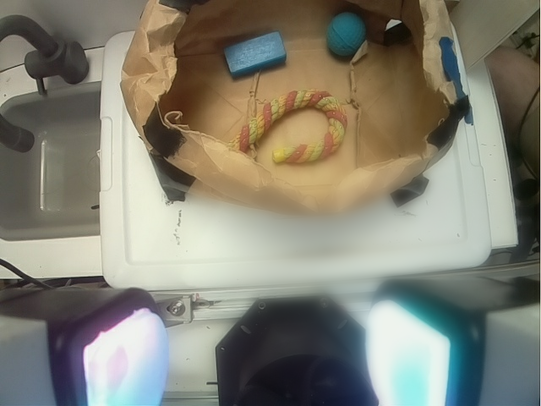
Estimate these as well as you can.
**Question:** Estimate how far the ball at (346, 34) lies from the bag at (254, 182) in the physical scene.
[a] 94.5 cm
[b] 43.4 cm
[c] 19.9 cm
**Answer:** c

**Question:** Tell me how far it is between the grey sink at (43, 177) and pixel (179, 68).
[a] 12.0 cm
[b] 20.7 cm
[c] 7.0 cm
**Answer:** b

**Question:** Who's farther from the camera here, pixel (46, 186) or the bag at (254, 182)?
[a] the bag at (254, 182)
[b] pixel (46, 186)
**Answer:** b

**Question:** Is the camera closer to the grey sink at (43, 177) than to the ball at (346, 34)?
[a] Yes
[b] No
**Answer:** b

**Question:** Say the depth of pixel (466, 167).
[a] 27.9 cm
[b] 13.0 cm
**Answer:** a

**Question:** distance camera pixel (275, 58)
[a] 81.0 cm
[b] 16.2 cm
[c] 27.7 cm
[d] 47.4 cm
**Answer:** c

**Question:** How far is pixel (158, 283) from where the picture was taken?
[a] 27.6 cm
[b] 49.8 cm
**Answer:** a

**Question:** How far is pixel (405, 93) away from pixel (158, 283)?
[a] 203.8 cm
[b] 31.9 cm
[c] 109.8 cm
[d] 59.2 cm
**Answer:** b

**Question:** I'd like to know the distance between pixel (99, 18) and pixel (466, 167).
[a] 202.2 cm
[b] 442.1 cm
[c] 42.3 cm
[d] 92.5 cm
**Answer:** c

